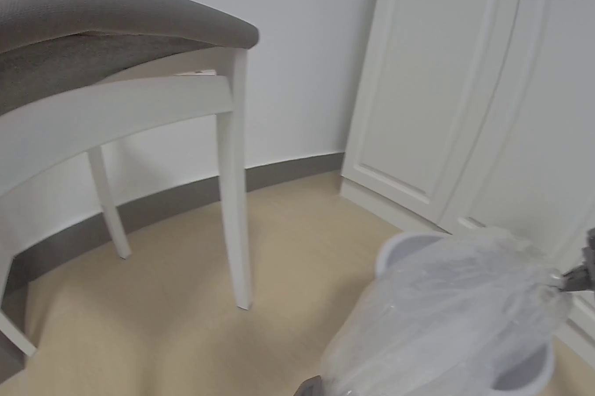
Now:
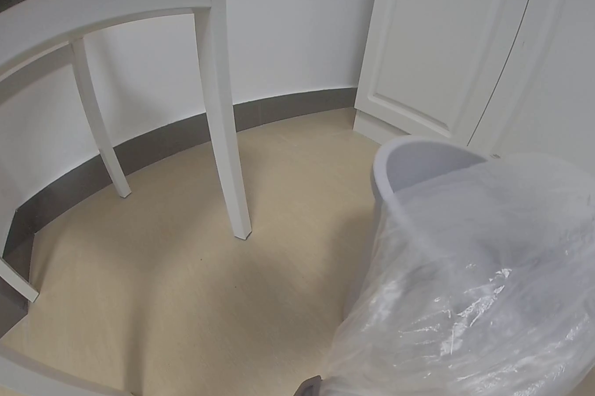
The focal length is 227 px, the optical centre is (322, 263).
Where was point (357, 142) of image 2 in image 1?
[344, 207]
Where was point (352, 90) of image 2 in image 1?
[338, 158]
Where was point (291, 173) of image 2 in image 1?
[286, 241]
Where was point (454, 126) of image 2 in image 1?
[432, 193]
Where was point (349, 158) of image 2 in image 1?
[338, 225]
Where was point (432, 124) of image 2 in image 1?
[412, 192]
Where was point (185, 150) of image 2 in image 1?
[185, 213]
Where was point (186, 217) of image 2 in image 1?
[189, 284]
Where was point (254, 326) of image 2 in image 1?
[262, 393]
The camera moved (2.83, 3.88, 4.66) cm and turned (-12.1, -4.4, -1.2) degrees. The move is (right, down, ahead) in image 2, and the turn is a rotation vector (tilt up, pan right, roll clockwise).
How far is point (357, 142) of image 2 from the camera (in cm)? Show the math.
In image 1: (344, 207)
Lens distortion: too large to triangulate
Estimated depth ≈ 70.5 cm
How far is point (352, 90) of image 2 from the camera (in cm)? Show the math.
In image 1: (338, 158)
Lens distortion: too large to triangulate
Estimated depth ≈ 85.9 cm
